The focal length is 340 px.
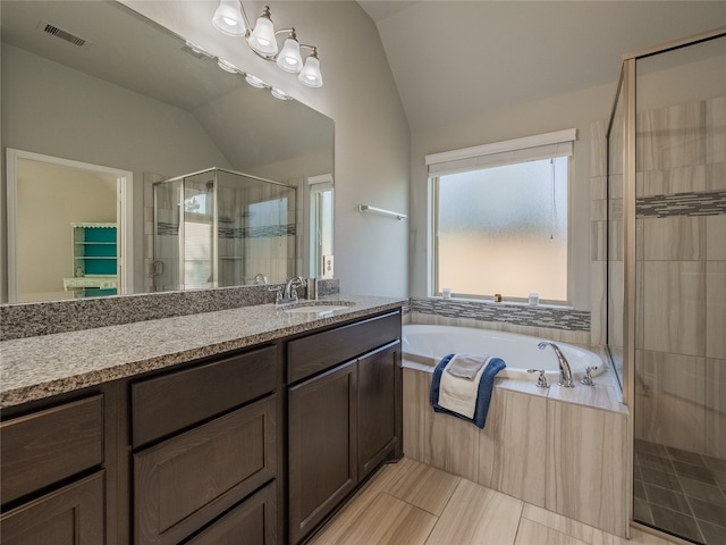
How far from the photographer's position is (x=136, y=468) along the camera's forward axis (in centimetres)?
77

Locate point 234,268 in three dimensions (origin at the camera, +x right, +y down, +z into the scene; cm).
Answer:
(-62, -2, 165)

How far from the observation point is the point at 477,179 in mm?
2904

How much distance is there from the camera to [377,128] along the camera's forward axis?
8.68ft

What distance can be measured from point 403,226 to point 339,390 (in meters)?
1.93

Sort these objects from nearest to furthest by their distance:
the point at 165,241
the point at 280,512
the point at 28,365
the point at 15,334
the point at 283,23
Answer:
1. the point at 28,365
2. the point at 15,334
3. the point at 280,512
4. the point at 165,241
5. the point at 283,23

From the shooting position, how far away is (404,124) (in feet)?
10.0

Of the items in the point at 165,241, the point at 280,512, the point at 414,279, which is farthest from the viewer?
the point at 414,279

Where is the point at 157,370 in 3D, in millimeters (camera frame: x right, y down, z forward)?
(-487, 232, 807)

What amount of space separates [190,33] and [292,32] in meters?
0.53

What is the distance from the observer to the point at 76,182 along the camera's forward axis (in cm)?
112

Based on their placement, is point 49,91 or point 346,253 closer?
point 49,91

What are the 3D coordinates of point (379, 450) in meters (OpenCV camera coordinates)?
(0.08, 0.88, 1.70)

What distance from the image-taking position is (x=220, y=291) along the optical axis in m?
1.53

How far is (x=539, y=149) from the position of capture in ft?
8.39

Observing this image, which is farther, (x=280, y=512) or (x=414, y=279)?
(x=414, y=279)

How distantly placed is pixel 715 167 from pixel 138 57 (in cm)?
284

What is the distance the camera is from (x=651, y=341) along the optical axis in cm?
184

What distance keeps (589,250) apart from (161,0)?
2765 mm

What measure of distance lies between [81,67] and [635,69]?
88.1 inches

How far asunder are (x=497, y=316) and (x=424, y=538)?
5.72 feet

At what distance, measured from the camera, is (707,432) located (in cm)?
182

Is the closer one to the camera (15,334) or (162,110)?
(15,334)
